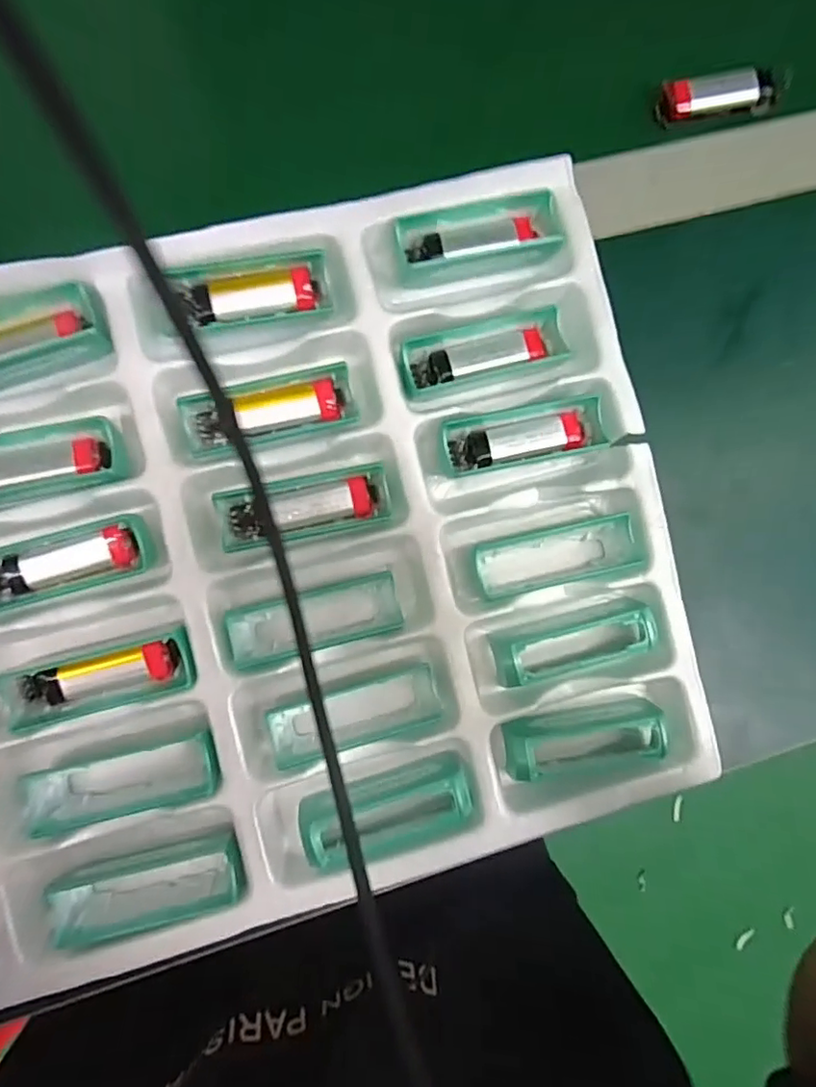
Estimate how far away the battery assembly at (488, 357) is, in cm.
28.0
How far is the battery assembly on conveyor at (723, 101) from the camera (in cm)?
31.4
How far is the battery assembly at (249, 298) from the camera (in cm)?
26.9
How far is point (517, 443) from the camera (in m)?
0.28
